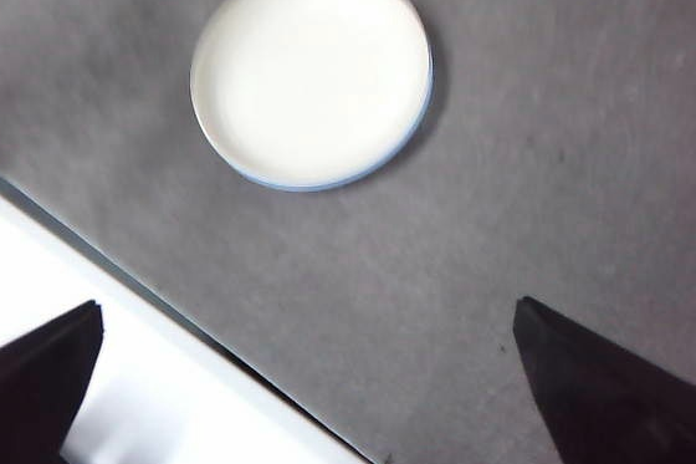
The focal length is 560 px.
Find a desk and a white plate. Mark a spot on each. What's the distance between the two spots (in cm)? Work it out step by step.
Desk: pixel (546, 195), depth ≈ 41.1 cm
White plate: pixel (311, 71), depth ≈ 49.5 cm
Offset in the image plane ≈ 20.3 cm
Depth offset = 49.5 − 41.1 = 8.4 cm
Total distance = √(offset in the image plane² + depth offset²) = √(20.3² + 8.4²) = 22.0 cm
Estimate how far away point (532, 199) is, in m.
0.413
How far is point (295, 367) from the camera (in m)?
0.407
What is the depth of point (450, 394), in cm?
37.6
